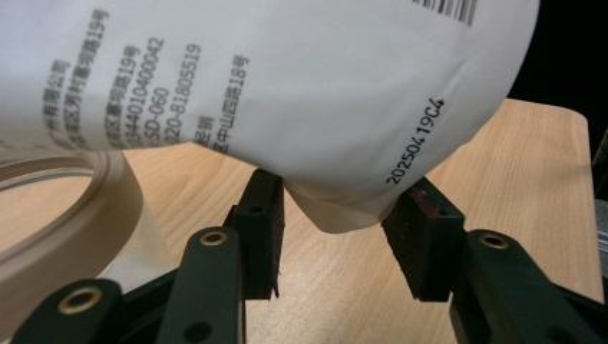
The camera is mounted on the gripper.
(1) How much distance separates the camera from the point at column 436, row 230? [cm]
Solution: 6.9 centimetres
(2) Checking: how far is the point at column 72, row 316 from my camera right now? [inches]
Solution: 1.8 inches
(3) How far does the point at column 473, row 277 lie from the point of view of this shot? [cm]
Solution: 6.3 centimetres
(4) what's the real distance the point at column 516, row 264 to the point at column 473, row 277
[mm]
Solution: 8 millimetres
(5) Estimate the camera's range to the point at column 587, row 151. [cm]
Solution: 25.1 centimetres
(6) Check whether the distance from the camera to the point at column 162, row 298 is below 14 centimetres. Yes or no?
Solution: yes
